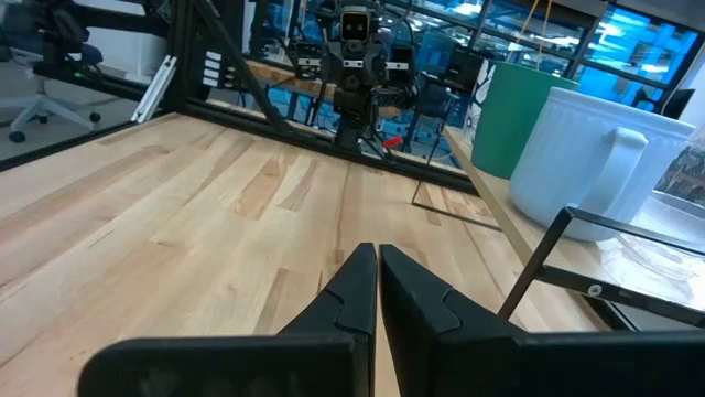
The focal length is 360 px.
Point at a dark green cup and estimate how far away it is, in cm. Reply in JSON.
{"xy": [520, 86], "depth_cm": 32.4}
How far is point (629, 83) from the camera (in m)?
4.543
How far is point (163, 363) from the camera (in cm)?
3.4
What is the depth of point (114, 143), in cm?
52.0
